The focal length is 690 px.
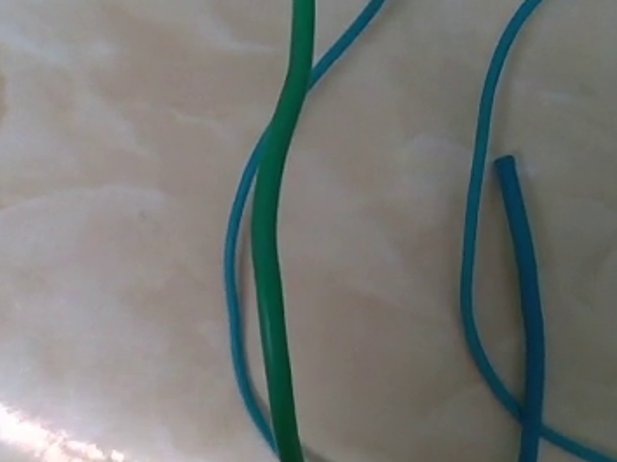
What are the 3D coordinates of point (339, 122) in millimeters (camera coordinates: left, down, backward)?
(-5, -18, -115)

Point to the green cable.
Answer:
[267,201]

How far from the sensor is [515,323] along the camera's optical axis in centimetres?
11.4

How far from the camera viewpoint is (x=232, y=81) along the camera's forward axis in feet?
0.383

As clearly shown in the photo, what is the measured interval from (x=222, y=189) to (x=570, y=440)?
7.3cm

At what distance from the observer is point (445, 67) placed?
113 millimetres

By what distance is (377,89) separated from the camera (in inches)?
4.49

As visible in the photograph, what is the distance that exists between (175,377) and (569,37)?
8.7 cm

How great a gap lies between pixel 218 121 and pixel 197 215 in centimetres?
1.6

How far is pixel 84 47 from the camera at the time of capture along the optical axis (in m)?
0.119

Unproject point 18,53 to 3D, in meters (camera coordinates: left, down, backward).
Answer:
(0.051, -0.031, -0.120)

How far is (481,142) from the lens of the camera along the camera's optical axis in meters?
0.113

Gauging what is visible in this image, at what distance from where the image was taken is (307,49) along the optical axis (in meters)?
0.113

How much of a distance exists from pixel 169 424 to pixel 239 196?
0.043 meters

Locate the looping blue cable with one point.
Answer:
(528, 375)

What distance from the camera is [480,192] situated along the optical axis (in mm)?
113
